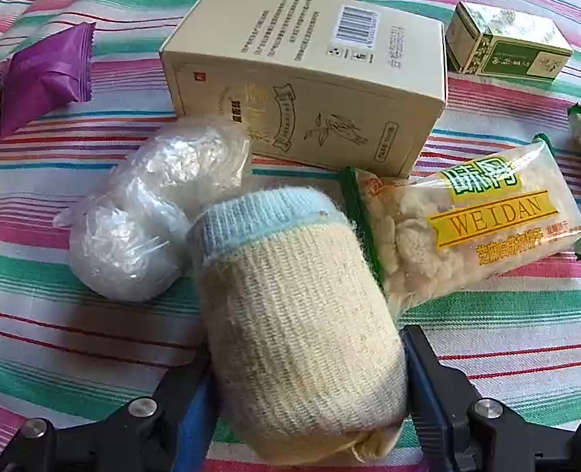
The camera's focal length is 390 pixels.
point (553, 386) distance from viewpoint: 11.3 centimeters
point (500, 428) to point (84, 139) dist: 18.7 centimeters
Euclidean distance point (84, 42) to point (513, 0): 28.7 centimeters
